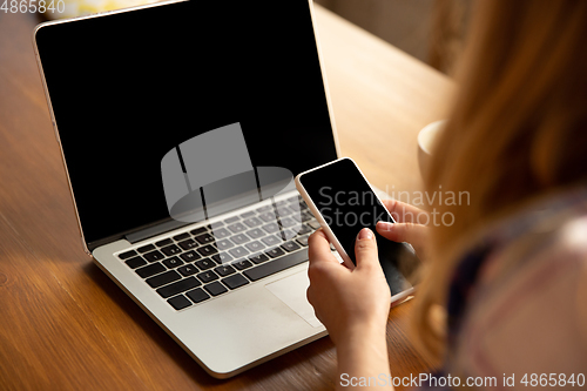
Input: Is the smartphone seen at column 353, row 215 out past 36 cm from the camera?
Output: yep
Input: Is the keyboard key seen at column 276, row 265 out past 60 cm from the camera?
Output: yep
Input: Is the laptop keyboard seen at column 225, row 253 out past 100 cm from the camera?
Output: nope
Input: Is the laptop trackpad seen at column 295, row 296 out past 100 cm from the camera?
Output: nope
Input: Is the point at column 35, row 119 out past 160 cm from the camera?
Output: nope
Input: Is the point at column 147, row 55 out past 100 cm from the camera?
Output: nope
